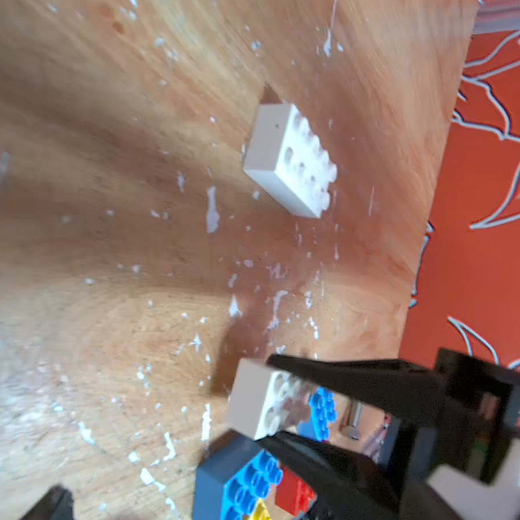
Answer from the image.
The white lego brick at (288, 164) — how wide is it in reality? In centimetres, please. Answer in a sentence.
The breadth of the white lego brick at (288, 164) is about 3.5 cm.

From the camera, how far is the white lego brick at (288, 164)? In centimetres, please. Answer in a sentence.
The white lego brick at (288, 164) is at a depth of 18.1 cm.

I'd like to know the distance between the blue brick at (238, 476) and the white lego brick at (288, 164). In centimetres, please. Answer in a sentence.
The blue brick at (238, 476) and the white lego brick at (288, 164) are 15.3 cm apart.

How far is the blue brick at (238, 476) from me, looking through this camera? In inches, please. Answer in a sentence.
Looking through the camera, the blue brick at (238, 476) is about 8.2 in away.

